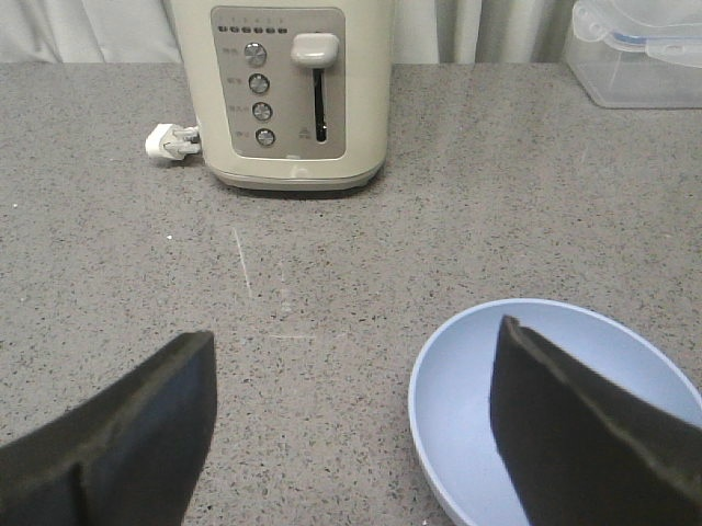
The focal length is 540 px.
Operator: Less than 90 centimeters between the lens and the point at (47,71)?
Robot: yes
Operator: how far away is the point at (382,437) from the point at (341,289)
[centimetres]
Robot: 10.7 centimeters
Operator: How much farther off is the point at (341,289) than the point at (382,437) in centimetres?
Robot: 7.6 centimeters
